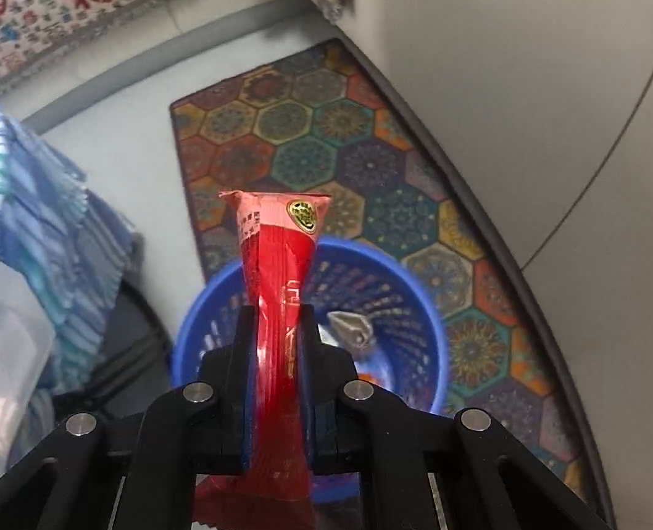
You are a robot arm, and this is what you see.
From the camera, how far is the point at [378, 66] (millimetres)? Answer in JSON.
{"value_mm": 665}
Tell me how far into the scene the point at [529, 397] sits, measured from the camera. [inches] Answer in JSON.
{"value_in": 20.7}
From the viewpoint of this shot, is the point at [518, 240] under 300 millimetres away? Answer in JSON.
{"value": false}
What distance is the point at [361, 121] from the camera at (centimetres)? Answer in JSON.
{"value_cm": 76.0}
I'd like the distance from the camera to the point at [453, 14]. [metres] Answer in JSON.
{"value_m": 0.377}
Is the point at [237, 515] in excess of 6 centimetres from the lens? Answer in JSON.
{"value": true}
